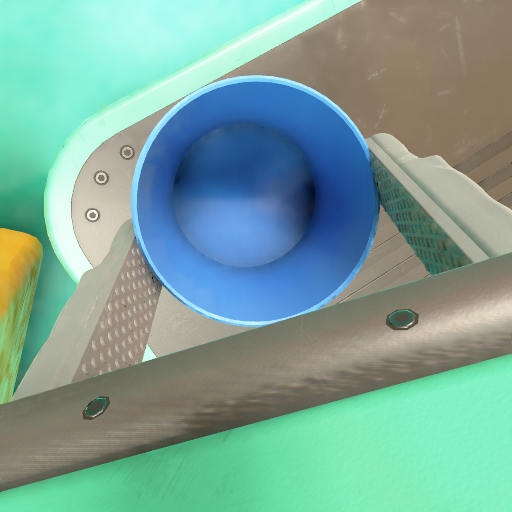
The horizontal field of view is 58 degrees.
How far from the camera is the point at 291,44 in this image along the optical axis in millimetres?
276

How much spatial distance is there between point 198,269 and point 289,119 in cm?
8.0

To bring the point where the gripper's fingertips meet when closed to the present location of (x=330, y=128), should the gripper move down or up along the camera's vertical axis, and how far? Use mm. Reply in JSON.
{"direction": "up", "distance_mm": 29}

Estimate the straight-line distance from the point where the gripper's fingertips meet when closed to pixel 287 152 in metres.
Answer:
0.068

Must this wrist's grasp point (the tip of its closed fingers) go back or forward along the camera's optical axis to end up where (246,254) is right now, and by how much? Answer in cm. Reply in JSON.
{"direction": "forward", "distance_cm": 6.5}

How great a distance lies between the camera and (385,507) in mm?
45

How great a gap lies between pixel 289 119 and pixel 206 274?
80 mm

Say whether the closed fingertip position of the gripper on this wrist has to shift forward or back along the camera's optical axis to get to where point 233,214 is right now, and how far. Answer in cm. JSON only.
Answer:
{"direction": "forward", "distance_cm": 6.0}

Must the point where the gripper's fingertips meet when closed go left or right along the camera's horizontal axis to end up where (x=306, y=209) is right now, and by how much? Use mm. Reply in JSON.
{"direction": "right", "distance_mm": 26}

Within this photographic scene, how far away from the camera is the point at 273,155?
0.241m

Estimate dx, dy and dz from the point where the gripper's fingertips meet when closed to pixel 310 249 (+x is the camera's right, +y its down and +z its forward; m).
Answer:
(0.026, 0.017, 0.041)

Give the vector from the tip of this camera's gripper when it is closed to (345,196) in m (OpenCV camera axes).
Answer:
(0.038, -0.005, 0.014)

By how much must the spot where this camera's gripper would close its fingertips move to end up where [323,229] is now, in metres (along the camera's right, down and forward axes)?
(0.032, 0.008, 0.039)

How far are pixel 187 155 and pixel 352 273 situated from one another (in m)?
0.114

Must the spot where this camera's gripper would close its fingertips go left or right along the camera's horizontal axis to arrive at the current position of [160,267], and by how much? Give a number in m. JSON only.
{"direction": "left", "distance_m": 0.037}

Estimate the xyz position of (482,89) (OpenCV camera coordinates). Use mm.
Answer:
(160, -117, 322)

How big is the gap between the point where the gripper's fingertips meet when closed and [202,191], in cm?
6.5

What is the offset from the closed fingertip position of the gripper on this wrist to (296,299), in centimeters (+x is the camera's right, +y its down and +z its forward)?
(1.5, 3.8, 0.1)

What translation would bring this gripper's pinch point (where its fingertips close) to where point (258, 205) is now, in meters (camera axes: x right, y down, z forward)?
(0.000, -0.006, 0.061)

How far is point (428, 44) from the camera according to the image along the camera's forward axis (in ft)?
0.989
